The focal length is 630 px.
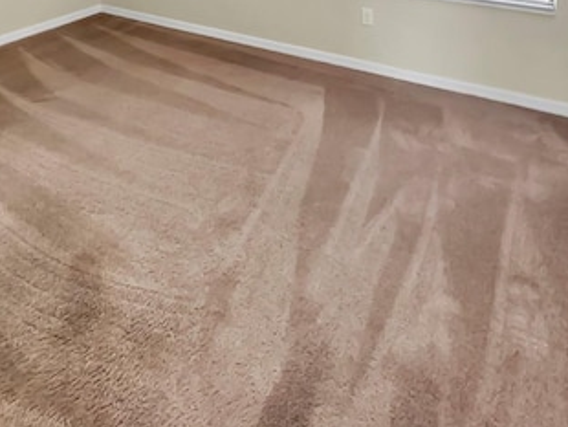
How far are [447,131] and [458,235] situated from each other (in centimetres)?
125

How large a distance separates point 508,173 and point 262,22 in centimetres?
270

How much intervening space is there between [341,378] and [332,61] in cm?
341

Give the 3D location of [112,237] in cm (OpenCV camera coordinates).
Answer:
(-70, 9, 258)

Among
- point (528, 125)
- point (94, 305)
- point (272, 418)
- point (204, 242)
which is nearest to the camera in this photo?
point (272, 418)

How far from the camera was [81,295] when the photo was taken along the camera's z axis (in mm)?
2224

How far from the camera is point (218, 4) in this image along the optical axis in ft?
17.7

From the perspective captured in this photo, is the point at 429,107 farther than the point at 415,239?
Yes

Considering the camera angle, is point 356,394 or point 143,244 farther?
point 143,244

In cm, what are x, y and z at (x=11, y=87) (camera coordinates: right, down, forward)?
(-193, -89, 428)

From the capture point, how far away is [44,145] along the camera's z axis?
340 cm

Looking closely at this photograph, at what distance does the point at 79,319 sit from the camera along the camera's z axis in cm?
211

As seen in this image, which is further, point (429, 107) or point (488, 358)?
point (429, 107)

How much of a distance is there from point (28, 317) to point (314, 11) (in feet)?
11.6

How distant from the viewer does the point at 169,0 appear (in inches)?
223

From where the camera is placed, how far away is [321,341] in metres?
2.06

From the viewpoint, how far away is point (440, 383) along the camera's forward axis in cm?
190

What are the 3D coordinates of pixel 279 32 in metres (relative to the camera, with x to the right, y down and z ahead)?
(-0.04, -1.50, 5.11)

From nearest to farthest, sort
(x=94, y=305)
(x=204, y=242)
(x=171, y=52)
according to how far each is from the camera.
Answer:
(x=94, y=305)
(x=204, y=242)
(x=171, y=52)

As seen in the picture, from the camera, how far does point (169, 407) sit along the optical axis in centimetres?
179

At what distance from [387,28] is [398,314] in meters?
2.90

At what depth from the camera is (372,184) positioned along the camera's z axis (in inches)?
122

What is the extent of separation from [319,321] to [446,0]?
291 cm
